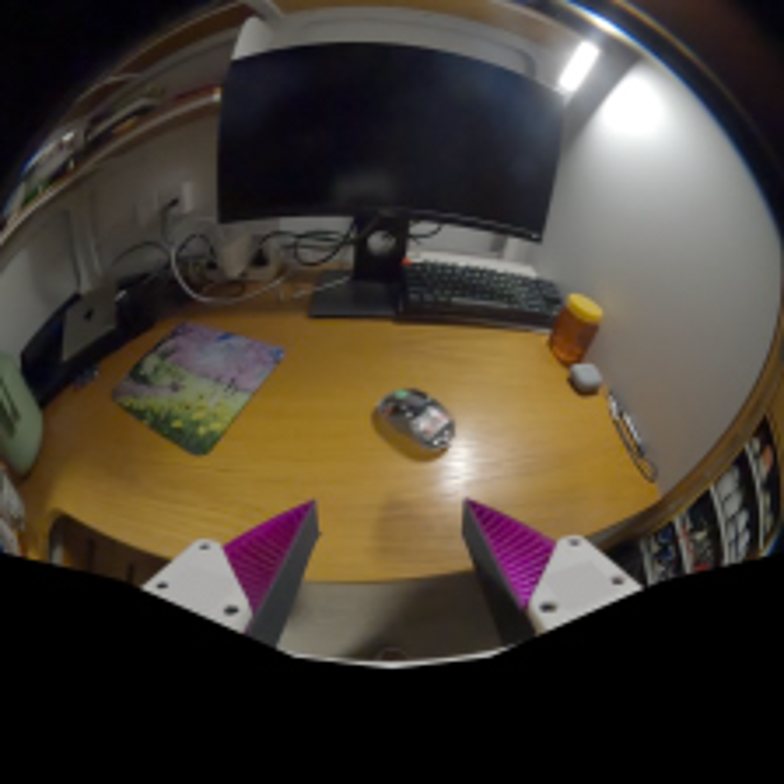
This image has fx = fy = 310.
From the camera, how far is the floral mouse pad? 37 centimetres
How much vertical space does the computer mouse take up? 3 centimetres
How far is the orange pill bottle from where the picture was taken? 46 centimetres
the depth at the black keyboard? 52 centimetres
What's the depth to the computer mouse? 35 centimetres
